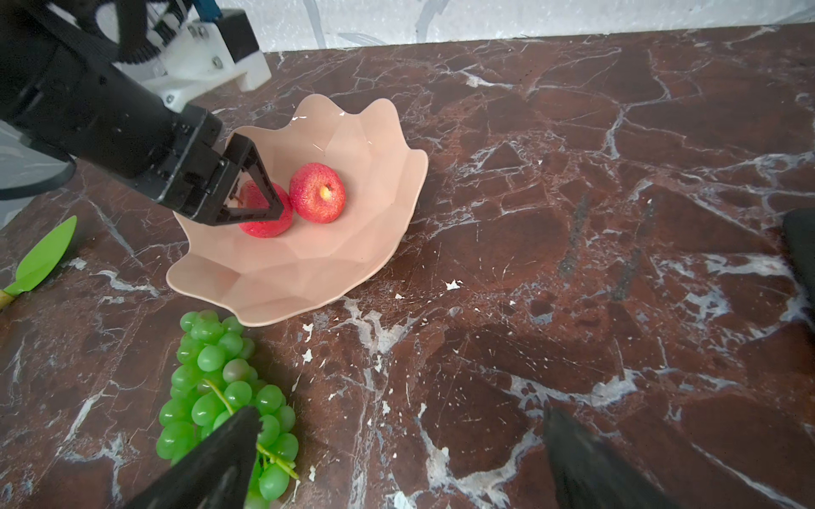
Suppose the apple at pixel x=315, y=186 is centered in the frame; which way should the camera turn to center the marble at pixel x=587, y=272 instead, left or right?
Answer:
right
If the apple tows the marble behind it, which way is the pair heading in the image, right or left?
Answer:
left
